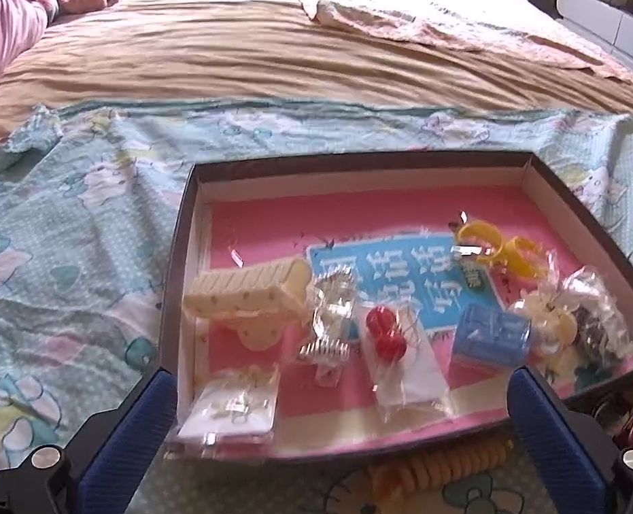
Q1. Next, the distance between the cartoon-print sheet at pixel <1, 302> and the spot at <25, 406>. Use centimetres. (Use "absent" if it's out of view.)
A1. 10.5 cm.

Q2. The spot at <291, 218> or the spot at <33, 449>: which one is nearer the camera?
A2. The spot at <33, 449>.

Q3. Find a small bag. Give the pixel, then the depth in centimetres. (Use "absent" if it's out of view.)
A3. <235, 410>, 16.4 cm

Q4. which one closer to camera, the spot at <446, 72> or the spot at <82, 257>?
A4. The spot at <82, 257>.

